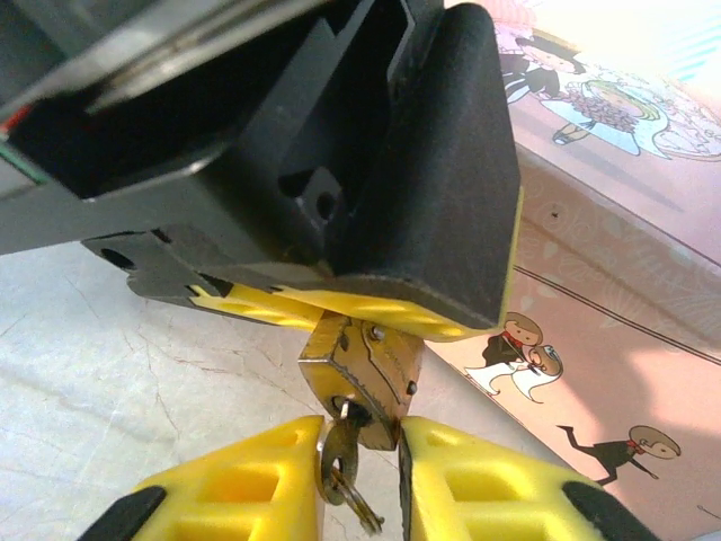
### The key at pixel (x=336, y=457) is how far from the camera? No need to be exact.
approximately 8 centimeters

